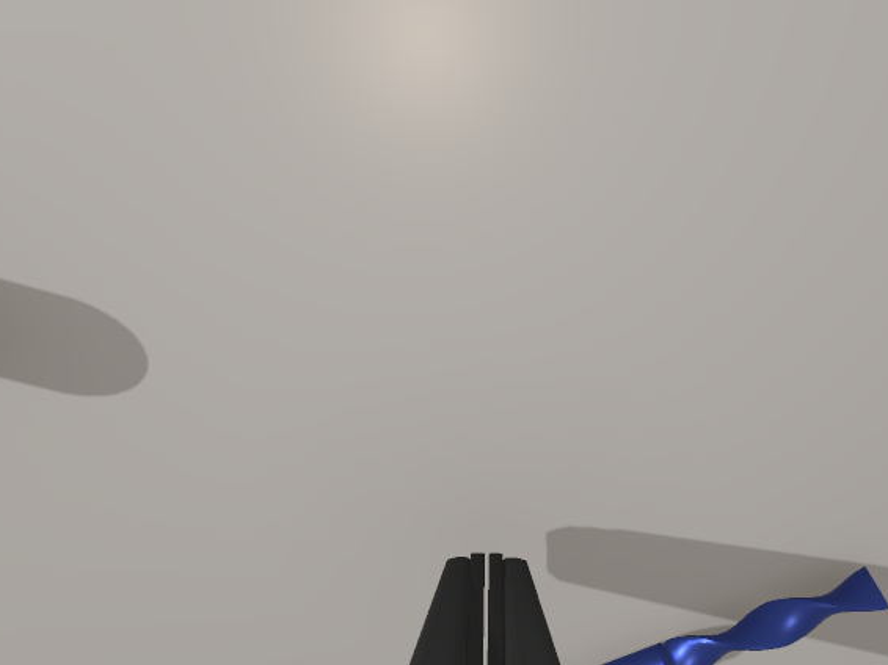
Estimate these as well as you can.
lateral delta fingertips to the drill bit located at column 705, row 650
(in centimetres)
4.3 centimetres to the right

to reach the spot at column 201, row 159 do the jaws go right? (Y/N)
N

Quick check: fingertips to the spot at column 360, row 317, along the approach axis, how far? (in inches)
0.4 inches

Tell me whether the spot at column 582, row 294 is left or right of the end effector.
right

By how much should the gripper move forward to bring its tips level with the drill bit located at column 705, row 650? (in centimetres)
0.6 centimetres

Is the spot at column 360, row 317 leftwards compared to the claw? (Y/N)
Y

